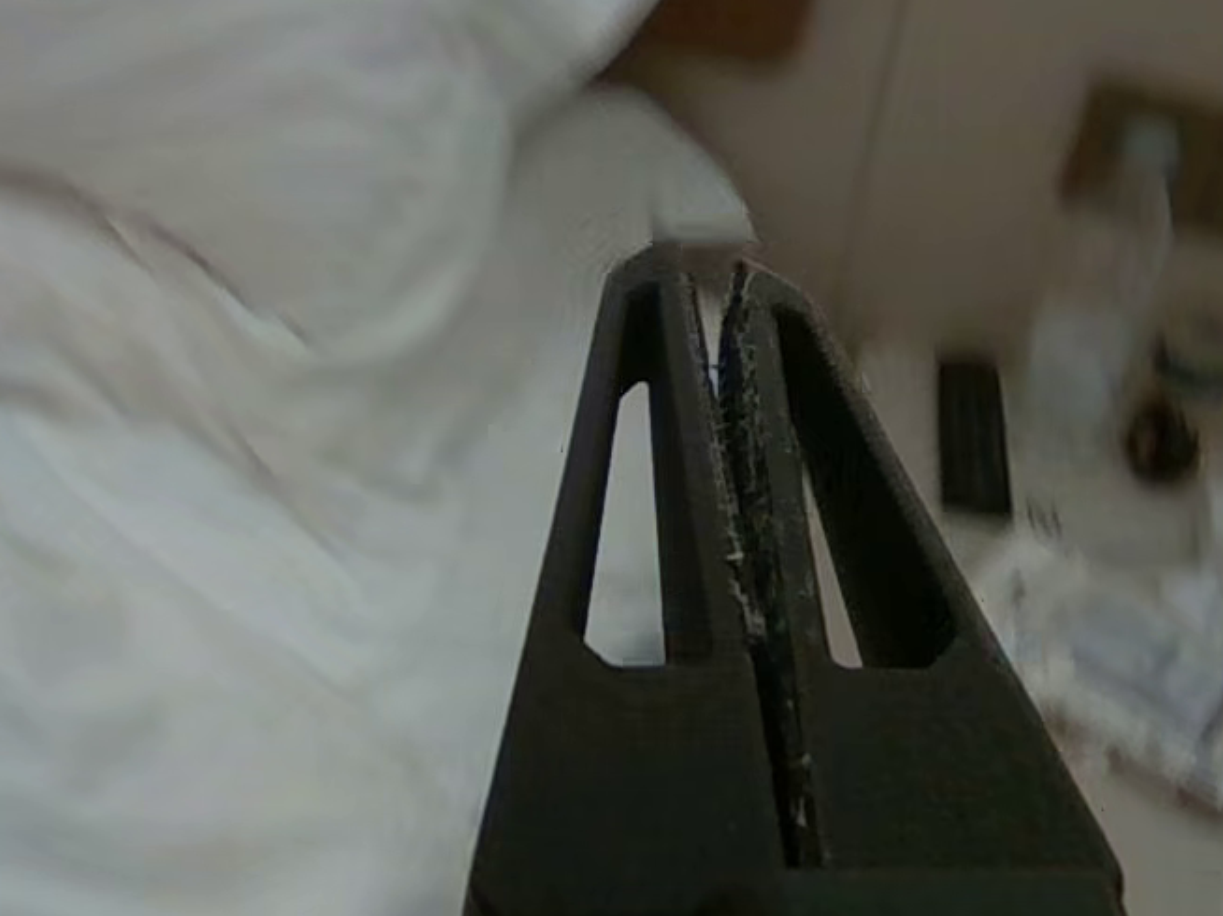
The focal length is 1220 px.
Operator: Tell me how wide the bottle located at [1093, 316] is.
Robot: 64 millimetres
